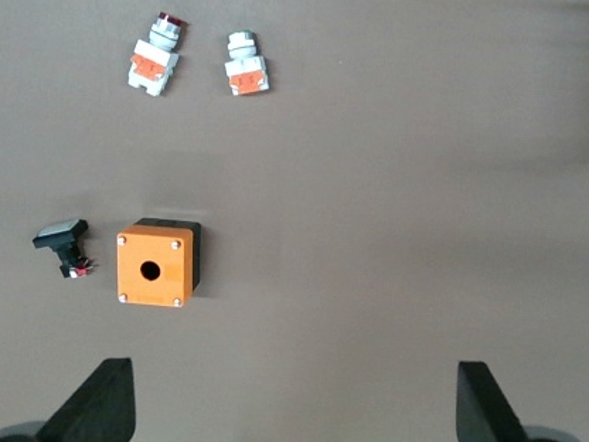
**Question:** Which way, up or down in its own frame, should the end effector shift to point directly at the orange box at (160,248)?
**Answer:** Down.

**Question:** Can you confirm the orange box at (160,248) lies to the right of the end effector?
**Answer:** No.

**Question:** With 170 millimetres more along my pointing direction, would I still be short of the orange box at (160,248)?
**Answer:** Yes.

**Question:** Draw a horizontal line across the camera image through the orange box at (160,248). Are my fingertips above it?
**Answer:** No.

